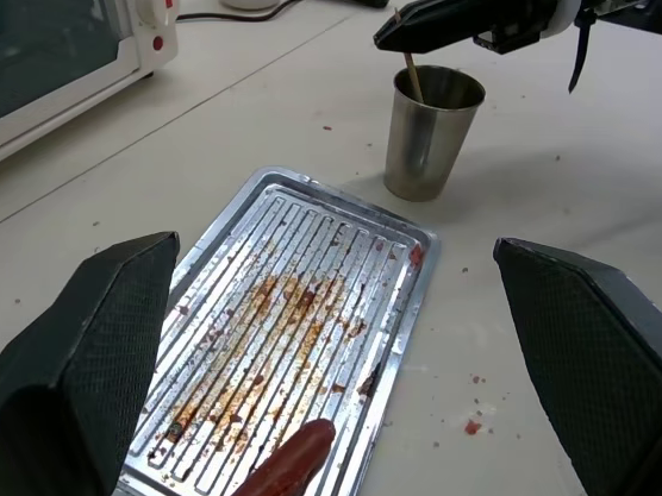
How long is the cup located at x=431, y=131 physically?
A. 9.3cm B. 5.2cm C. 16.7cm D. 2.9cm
A.
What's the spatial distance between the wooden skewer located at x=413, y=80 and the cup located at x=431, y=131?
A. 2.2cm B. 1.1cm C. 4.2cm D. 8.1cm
C.
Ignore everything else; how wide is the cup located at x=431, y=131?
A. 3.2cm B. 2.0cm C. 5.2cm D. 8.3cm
C.
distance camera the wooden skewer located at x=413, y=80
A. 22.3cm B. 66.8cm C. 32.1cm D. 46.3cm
C.
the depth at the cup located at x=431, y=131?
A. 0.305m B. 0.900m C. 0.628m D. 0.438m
A.
